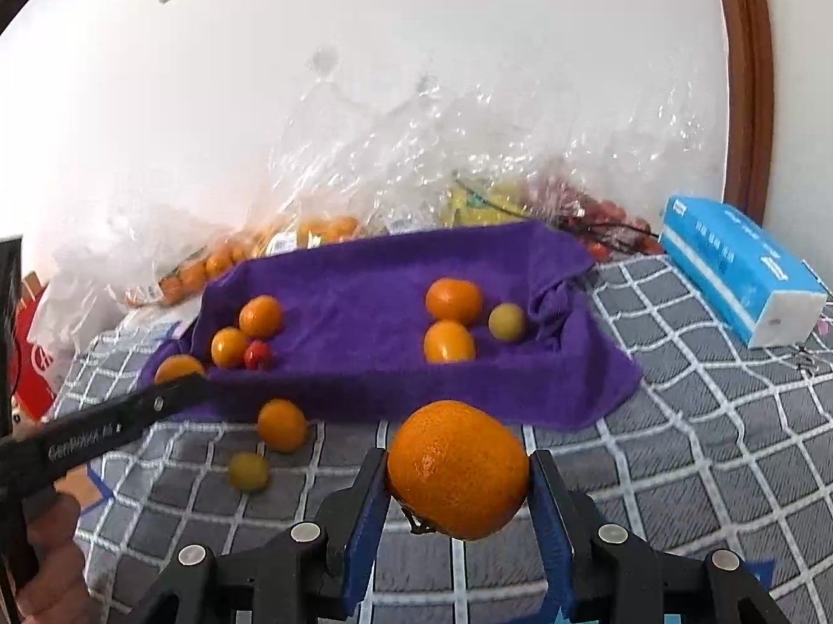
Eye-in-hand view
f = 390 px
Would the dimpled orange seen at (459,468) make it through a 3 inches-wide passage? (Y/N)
Y
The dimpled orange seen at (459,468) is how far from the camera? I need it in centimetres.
9.7
